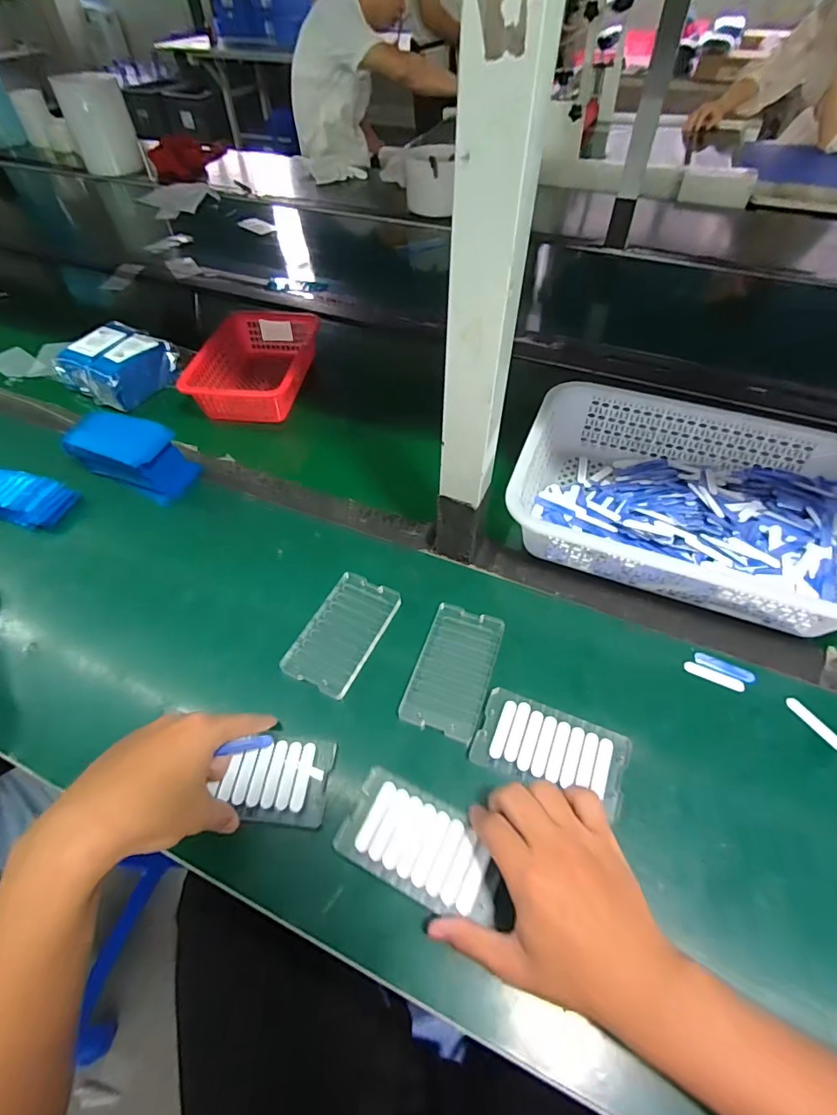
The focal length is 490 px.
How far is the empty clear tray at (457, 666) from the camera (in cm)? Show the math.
Opposite edges: (483, 614), (438, 732)
Real size ≈ 11.7 cm
Size in the image = sqrt((483 - 438)^2 + (732 - 614)^2) = 126 px
Depth = focal length * real size / size in the image = 490 * 11.7 / 126 = 45.5 cm
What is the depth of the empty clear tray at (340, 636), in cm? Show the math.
Opposite edges: (372, 583), (309, 685)
Real size ≈ 11.8 cm
Size in the image = sqrt((372 - 309)^2 + (685 - 583)^2) = 120 px
Depth = focal length * real size / size in the image = 490 * 11.8 / 120 = 48.2 cm
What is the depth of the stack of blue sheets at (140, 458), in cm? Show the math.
Opposite edges: (76, 425), (196, 480)
Real size ≈ 16.5 cm
Size in the image = sqrt((196 - 76)^2 + (480 - 425)^2) = 132 px
Depth = focal length * real size / size in the image = 490 * 16.5 / 132 = 61.2 cm
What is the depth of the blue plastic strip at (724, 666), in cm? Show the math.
Opposite edges: (693, 654), (755, 680)
Real size ≈ 6.4 cm
Size in the image = sqrt((755 - 693)^2 + (680 - 654)^2) = 67 px
Depth = focal length * real size / size in the image = 490 * 6.4 / 67 = 46.8 cm
